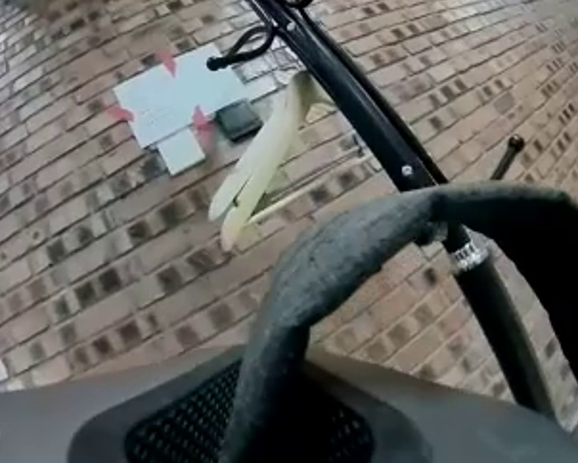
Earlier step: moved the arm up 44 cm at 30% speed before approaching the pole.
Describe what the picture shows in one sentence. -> A tilted view shows a black pole with hooks and a pale yellowish item hanging near it, in front of a brick wall with white papers on it, while a dark grey loop curves across the foreground.
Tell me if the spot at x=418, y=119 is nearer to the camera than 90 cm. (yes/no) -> yes
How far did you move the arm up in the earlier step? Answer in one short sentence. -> I moved the arm up 44 cm.
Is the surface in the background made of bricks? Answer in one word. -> Yes
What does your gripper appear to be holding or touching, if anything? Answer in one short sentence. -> It appears to be touching a thick, dark grey loop of soft material.
